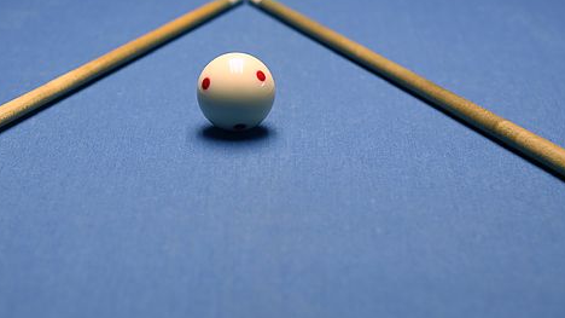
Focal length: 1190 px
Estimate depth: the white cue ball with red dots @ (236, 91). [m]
approx. 0.92 m
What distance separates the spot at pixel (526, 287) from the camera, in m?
approx. 0.81 m
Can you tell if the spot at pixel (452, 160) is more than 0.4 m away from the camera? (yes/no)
yes
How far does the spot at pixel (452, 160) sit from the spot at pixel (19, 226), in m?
approx. 0.33 m
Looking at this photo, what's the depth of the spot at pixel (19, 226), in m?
approx. 0.86 m
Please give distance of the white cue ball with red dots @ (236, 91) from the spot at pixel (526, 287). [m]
approx. 0.27 m
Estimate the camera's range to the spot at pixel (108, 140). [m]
approx. 0.94 m
